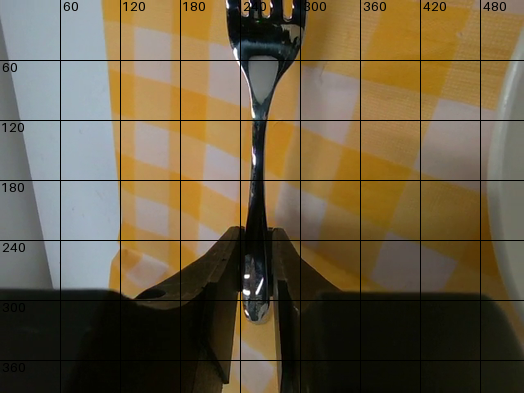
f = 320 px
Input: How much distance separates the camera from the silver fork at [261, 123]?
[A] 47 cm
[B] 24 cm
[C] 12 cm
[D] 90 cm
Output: C
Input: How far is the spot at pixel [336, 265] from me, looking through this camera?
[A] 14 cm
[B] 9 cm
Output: A
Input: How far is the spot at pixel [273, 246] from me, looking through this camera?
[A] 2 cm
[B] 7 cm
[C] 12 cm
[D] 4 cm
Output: C
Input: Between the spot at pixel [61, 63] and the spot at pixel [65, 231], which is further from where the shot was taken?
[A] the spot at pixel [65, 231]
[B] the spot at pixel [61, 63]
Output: A
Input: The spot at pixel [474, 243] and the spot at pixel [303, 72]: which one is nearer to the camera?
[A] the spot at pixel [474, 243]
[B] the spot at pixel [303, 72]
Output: A
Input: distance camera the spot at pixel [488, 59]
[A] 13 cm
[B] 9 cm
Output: B
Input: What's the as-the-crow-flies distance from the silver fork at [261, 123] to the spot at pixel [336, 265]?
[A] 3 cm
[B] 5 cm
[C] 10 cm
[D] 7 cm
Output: D
